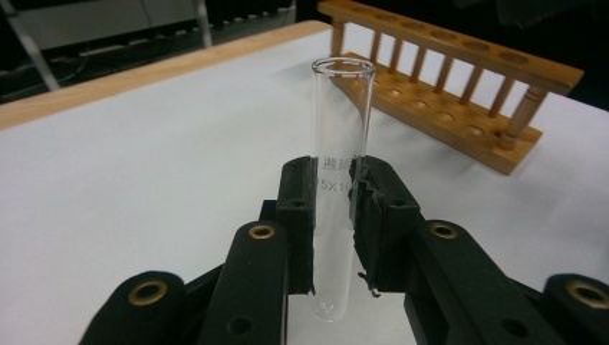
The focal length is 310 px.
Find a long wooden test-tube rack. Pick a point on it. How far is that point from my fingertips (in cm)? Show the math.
Where the fingertips would meet: at (333, 191), depth ≈ 11.2 cm
Long wooden test-tube rack: at (496, 138), depth ≈ 28.1 cm
Forward = object depth - fingertip depth = 28.1 - 11.2 = 16.9 cm
Right of the fingertips ≈ 16.4 cm
Down from the fingertips ≈ -3.7 cm
Distance = √(forward² + right² + down²) = √(16.9² + 16.4² + (-3.7)²) = 23.8 cm
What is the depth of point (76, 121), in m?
0.305
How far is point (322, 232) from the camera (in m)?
0.095
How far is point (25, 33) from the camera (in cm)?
121.3
